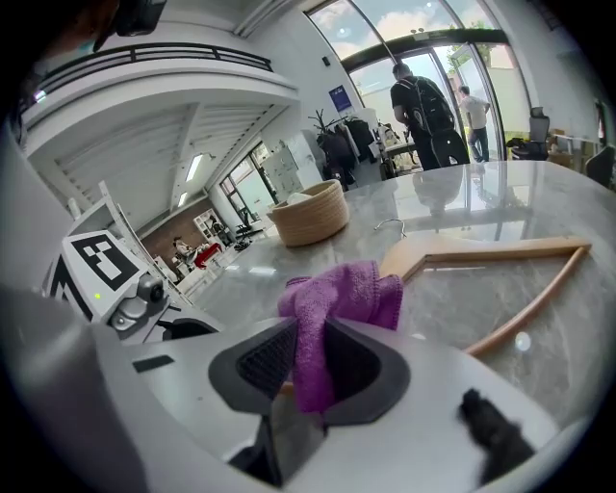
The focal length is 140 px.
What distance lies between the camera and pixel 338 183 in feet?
0.869

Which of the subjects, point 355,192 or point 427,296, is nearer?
point 427,296

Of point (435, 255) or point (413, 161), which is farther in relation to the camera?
point (413, 161)

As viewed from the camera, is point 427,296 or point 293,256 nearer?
point 427,296

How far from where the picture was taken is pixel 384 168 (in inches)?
90.08

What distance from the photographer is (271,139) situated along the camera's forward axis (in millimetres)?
3020

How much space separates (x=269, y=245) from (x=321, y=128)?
245.0cm

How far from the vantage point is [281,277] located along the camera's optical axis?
0.255 meters

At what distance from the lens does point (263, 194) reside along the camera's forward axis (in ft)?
15.284

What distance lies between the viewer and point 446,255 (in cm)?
13.1

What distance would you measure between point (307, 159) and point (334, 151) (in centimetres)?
76.6

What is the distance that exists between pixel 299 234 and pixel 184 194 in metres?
5.667

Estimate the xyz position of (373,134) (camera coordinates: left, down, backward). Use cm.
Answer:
(-105.8, -192.1, -201.6)

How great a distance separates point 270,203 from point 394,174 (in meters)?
3.878

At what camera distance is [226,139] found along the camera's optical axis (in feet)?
9.347

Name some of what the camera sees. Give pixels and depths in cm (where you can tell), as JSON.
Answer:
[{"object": "hanger", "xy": [482, 251]}, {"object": "purple cloth", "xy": [341, 298], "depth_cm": 10.7}]

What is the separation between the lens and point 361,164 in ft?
8.233

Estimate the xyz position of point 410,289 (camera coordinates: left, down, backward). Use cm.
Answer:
(-10.4, 4.5, -13.4)
